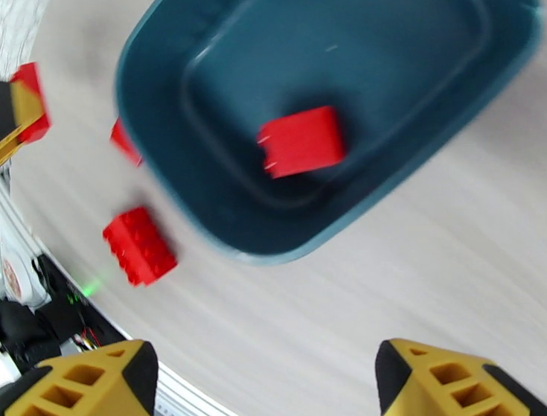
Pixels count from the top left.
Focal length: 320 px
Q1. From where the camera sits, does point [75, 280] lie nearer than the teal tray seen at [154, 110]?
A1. no

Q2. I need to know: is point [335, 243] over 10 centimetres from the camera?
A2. yes

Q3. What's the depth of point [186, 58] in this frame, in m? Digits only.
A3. 0.204

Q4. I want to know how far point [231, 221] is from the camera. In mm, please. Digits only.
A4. 186

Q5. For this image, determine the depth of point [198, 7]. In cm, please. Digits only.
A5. 16.7

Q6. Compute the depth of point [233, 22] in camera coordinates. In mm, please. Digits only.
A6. 194

